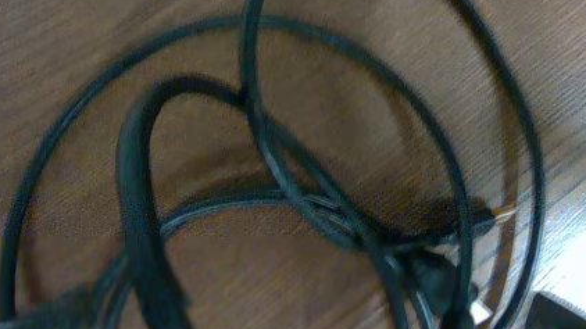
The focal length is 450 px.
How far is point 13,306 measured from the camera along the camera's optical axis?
18.5 cm

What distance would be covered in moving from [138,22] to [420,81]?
128 mm

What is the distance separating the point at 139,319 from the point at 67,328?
11.2 cm

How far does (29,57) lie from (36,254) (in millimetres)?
82

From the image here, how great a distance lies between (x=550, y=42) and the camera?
8.33 inches

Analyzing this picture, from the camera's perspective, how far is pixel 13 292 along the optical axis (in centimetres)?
18.5

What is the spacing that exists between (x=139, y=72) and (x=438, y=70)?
5.28 inches

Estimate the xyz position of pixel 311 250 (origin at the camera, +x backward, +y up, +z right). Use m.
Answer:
(-0.195, -0.037, 0.008)

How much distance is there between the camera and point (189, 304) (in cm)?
19.0

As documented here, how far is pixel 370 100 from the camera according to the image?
0.665ft

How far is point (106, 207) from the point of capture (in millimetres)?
191

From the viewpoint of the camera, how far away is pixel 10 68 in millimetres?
193

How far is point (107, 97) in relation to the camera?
0.639ft

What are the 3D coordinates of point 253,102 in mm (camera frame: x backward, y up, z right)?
(-198, 27, -17)

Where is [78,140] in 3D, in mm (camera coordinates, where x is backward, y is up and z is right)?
(-193, 10, -89)

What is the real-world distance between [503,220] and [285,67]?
0.122 metres

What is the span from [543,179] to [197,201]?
15.8cm

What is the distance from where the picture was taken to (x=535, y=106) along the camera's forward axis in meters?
0.208

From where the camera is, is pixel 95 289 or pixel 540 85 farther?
pixel 540 85
